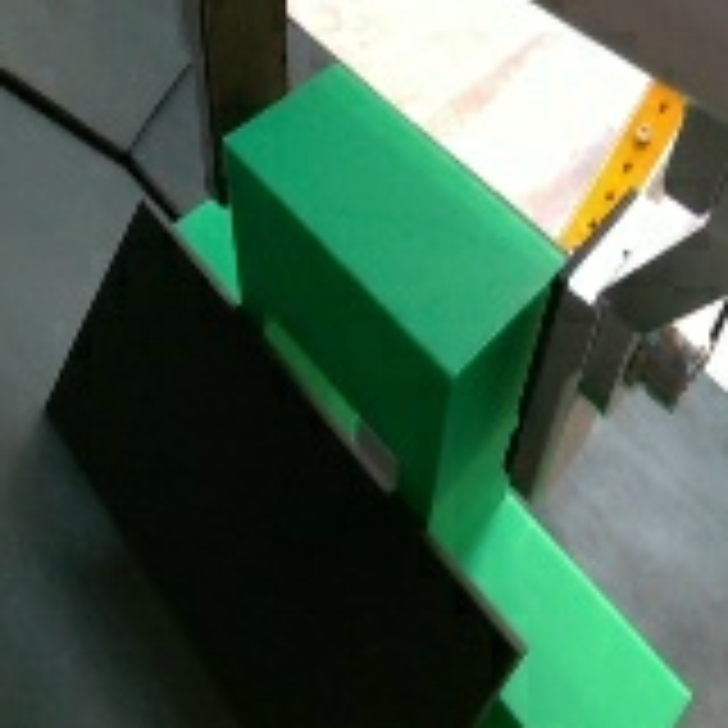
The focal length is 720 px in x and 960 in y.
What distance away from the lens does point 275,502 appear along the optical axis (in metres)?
0.147

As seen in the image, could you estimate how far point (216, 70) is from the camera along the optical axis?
14.2 cm

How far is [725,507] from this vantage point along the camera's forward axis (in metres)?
0.396

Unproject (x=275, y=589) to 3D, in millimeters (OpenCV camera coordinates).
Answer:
(-18, 35, 144)

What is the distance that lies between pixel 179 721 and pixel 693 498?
34.3 cm

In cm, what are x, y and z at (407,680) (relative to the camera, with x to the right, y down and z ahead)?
(0.8, 4.4, 12.9)

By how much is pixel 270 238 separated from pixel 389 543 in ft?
0.162

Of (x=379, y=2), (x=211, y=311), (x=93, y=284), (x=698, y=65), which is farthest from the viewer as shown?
(x=379, y=2)

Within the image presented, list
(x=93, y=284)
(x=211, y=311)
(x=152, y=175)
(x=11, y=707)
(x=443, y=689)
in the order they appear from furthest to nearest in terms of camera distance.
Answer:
(x=152, y=175)
(x=93, y=284)
(x=211, y=311)
(x=443, y=689)
(x=11, y=707)

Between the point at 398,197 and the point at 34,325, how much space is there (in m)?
0.134

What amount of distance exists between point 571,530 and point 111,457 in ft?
0.901

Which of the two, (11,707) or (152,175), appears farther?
(152,175)

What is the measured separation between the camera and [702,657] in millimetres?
347

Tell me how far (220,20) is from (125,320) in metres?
0.061

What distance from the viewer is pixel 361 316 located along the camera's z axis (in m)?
0.125

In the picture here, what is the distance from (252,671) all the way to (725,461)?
1.163 ft

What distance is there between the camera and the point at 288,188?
0.437 feet

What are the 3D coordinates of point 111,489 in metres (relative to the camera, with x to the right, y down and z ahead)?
(-0.061, 0.023, 0.167)

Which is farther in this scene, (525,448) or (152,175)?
(152,175)

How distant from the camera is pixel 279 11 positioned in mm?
147

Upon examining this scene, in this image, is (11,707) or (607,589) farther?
(607,589)

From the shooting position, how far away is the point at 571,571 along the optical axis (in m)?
0.157

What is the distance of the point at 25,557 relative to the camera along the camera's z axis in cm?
13.3
